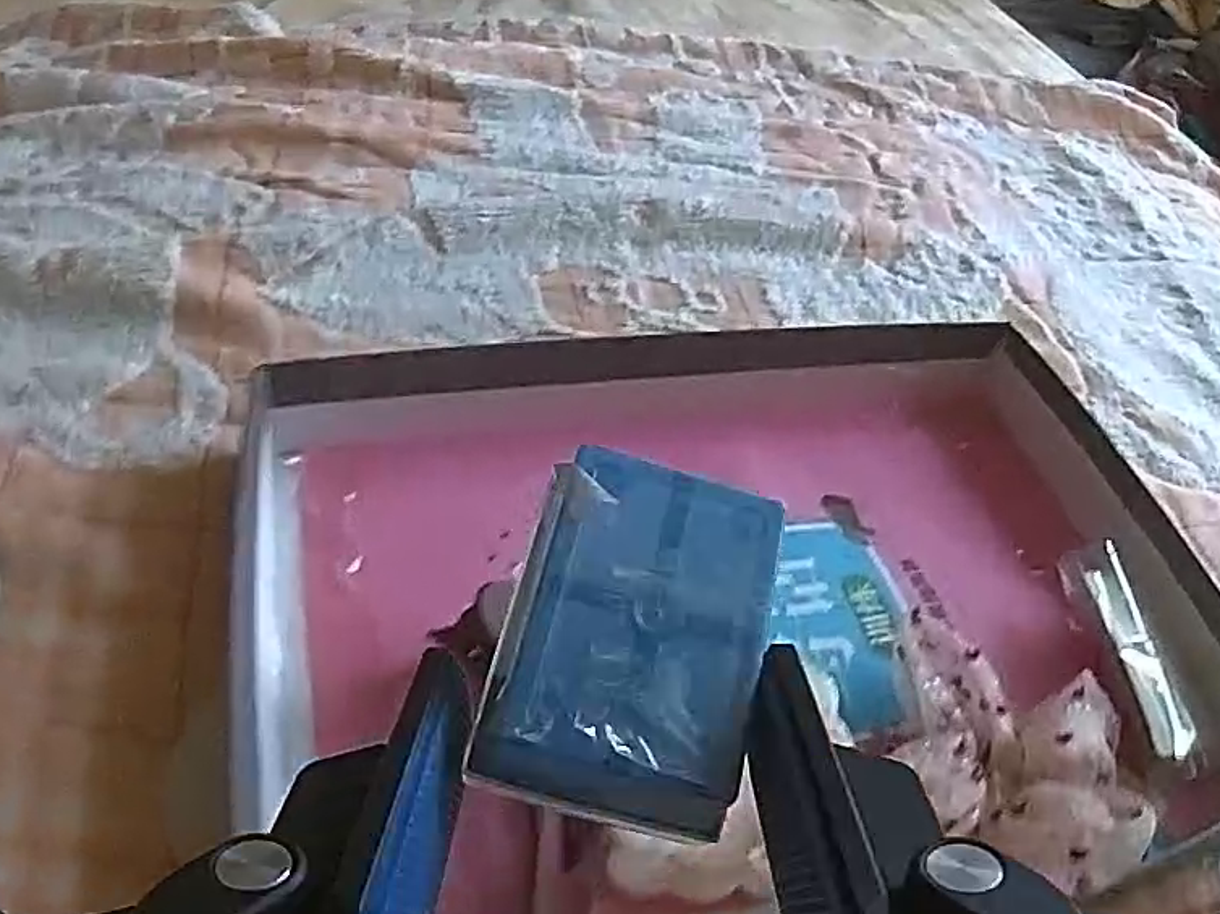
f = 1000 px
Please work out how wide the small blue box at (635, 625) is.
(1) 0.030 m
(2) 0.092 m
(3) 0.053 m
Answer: (1)
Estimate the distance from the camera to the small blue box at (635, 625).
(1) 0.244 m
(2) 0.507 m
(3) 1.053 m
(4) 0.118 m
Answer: (4)
